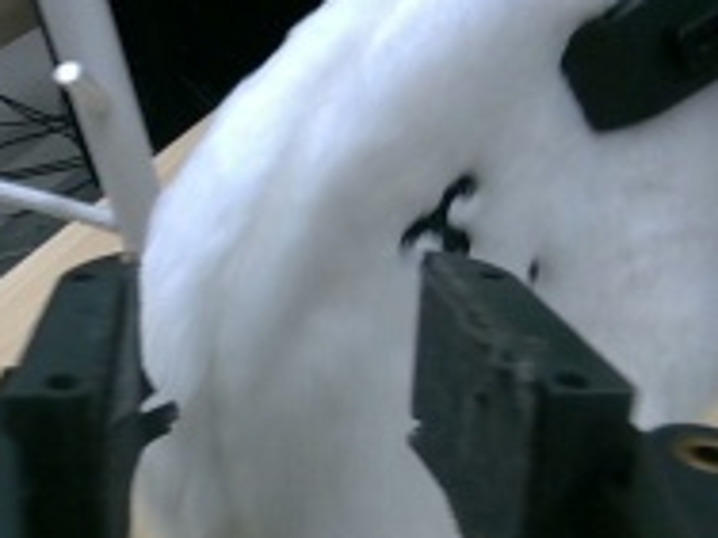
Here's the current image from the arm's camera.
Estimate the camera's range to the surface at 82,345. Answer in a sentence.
Looking through the camera, the surface at 82,345 is about 7.9 centimetres away.
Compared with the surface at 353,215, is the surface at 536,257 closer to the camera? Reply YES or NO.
NO
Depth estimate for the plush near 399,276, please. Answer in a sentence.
In this image, the depth of the plush near 399,276 is roughly 13.9 centimetres.
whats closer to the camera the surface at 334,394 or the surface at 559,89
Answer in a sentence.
In the depth comparison of the surface at 334,394 and the surface at 559,89, the closer one is the surface at 334,394.
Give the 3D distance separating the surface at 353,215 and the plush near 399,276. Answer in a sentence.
The distance from the surface at 353,215 to the plush near 399,276 is 1.6 centimetres.
